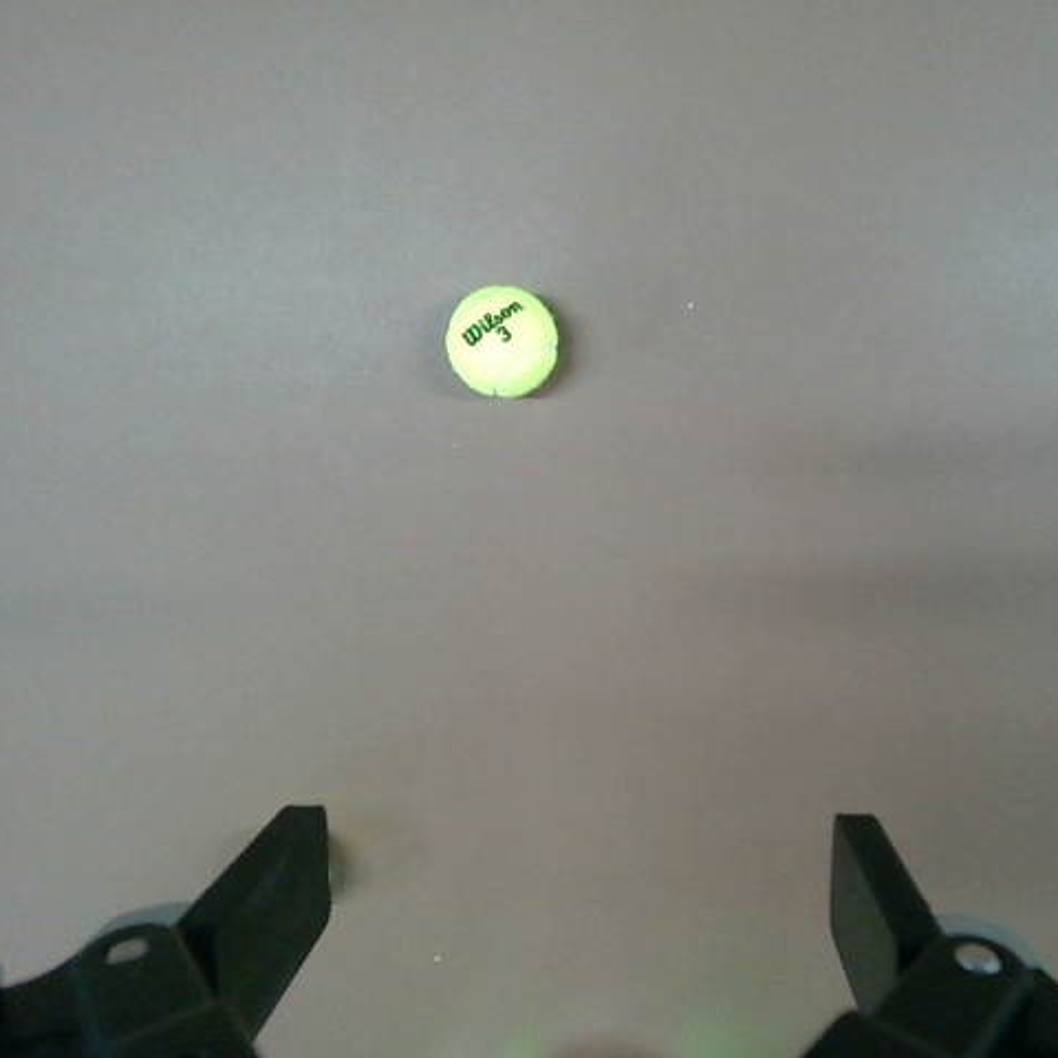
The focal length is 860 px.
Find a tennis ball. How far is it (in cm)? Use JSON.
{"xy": [503, 340], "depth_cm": 50.8}
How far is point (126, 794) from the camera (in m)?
0.64
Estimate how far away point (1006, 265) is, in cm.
55.9
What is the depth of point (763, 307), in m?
0.56
